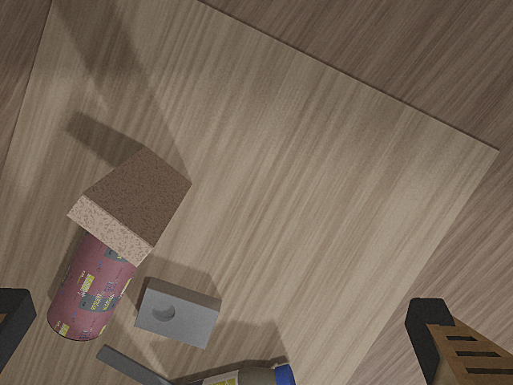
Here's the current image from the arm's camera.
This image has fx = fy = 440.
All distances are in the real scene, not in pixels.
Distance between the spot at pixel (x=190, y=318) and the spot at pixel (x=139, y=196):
16 cm
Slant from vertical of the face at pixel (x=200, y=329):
90 degrees
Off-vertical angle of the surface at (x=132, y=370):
90 degrees
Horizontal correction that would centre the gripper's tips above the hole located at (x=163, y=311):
18 cm
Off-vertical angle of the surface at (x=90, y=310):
67 degrees
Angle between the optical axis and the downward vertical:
18 degrees
